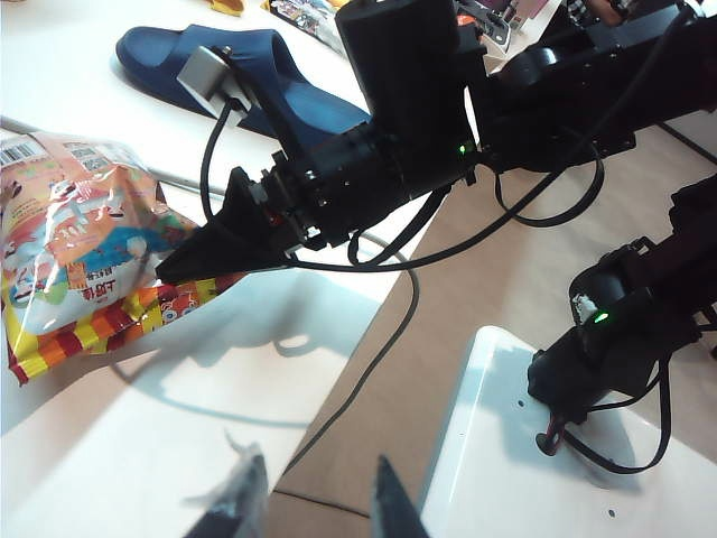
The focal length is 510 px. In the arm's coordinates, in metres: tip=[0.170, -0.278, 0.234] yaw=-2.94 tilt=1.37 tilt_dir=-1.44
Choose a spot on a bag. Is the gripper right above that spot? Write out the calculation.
Bag: pixel (89, 253)
Spot straight below the gripper: below the image
Offset right in the image ≈ -0.100 m
Offset up in the image ≈ 0.151 m
Image right, in the arm's axes = (cos(yaw), sin(yaw)) = (cos(-2.94), sin(-2.94)) = (-0.980, -0.200)
Image up, in the arm's axes = (-sin(yaw), cos(yaw)) = (0.200, -0.980)
Move = offset right × image right + offset up × image up = -0.100 × (-0.980, -0.200) + 0.151 × (0.200, -0.980) = (0.128, -0.128) m
Goal = tip + move = (0.170, -0.278) + (0.128, -0.128) = (0.298, -0.406) m
Distance to move = √(0.128² + (-0.128)²) = 0.181 m
Lined up (within 0.02 m)? 0.181 ≥ 0.02, so no
